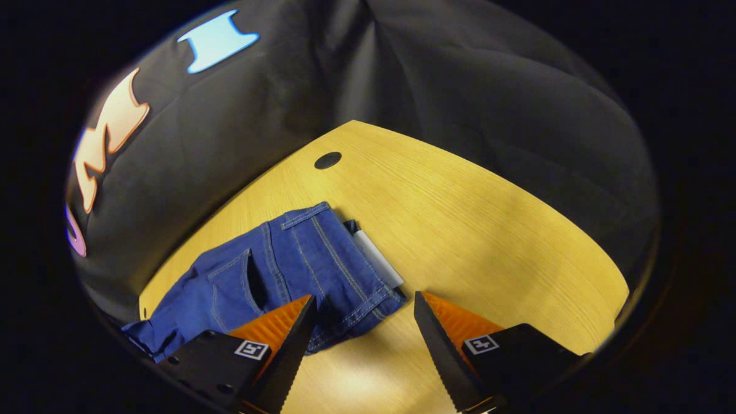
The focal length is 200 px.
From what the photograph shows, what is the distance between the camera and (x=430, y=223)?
211mm

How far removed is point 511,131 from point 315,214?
48.7 cm

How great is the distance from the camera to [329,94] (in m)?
0.433

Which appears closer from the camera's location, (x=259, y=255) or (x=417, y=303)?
(x=417, y=303)

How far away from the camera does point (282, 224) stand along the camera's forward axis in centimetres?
23.0

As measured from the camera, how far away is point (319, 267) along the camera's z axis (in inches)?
7.10

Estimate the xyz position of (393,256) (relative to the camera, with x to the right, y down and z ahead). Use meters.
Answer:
(0.026, 0.057, 0.197)

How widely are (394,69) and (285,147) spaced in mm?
425

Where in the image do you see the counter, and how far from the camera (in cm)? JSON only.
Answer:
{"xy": [493, 235], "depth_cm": 17.6}

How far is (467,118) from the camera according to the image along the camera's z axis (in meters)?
0.445

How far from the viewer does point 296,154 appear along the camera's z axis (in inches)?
18.15

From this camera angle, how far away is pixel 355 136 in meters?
0.429

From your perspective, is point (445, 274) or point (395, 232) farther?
point (395, 232)

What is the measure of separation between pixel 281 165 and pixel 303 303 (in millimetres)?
414

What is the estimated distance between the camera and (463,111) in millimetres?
439

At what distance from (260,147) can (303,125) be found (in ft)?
0.405

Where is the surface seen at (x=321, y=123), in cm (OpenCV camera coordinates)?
(-12.0, -25.1, 47.4)

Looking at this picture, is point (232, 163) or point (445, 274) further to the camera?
point (232, 163)
